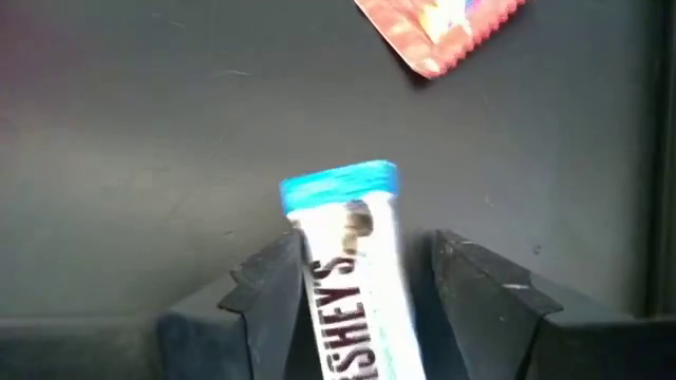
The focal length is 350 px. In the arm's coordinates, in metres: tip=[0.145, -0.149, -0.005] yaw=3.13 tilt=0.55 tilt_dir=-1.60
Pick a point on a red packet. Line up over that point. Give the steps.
Red packet: at (433, 30)
Spot straight below the gripper: (368, 246)
Offset right in the image ≈ 0.025 m
Offset up in the image ≈ 0.079 m
Image right, in the arm's axes = (cos(yaw), sin(yaw)) = (cos(3.13), sin(3.13)) = (-1.000, 0.012)
Image up, in the arm's axes = (-sin(yaw), cos(yaw)) = (-0.012, -1.000)
Move = offset right * image right + offset up * image up = 0.025 * (-1.000, 0.012) + 0.079 * (-0.012, -1.000) = (-0.026, -0.079) m
New position = tip + move = (0.145, -0.149) + (-0.026, -0.079) = (0.119, -0.228) m
Distance to move = sqrt((-0.026)^2 + (-0.079)^2) = 0.083 m
Lined up before the move (within 0.02 m)? 0.083 >= 0.02, so no
